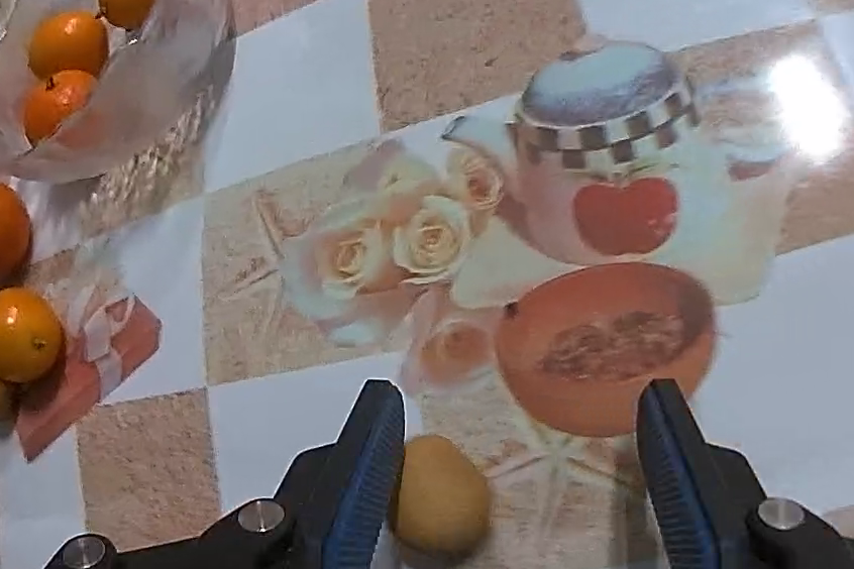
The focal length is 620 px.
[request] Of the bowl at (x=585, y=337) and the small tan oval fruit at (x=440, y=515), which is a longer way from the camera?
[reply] bowl
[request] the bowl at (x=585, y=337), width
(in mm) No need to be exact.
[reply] 53
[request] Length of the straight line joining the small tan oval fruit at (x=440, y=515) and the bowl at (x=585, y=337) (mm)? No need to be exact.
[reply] 54
